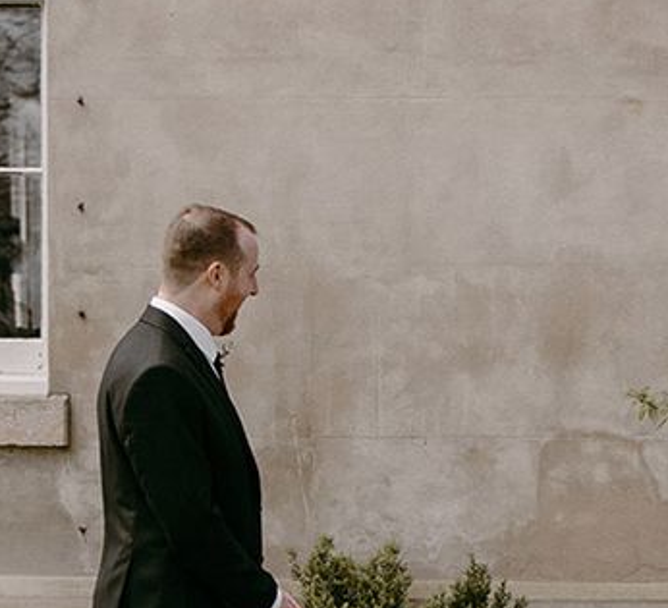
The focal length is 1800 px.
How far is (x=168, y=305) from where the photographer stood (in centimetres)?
453

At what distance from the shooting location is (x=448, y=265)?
7.03m

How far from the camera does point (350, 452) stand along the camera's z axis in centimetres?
703

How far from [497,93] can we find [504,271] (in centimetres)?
69

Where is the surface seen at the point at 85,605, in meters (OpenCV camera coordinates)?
(-0.98, 1.19, 7.02)

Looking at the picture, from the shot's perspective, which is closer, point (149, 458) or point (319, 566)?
point (149, 458)

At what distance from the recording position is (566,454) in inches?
276

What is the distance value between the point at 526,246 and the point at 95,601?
3.02m

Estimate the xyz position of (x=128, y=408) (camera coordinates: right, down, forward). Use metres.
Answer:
(-0.50, 0.25, 4.35)

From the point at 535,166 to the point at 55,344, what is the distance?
200cm

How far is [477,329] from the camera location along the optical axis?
702 cm

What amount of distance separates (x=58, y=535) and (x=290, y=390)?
108 centimetres

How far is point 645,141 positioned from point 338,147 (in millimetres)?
1180

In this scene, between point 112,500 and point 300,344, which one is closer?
point 112,500

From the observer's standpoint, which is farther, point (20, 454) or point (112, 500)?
point (20, 454)

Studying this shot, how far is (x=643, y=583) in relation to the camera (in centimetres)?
695

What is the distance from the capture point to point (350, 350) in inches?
277

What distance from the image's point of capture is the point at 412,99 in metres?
7.04

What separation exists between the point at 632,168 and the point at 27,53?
246cm

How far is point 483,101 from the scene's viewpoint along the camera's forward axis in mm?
7036

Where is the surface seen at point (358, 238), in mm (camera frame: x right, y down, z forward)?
(93, -254, 7037)
